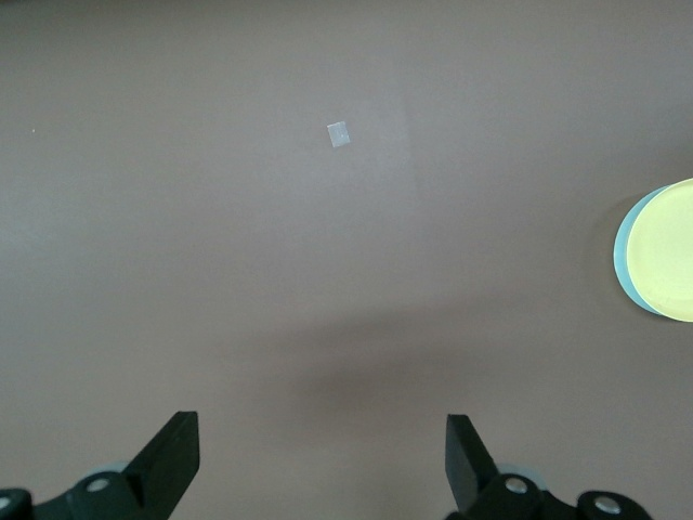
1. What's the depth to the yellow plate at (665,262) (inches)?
21.6 in
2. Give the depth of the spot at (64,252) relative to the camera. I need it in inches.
23.2 in
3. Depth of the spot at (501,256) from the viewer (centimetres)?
56.8 cm
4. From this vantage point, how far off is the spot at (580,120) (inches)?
21.4 in
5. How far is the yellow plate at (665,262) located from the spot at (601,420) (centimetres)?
23.6 cm
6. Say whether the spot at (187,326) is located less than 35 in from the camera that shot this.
yes
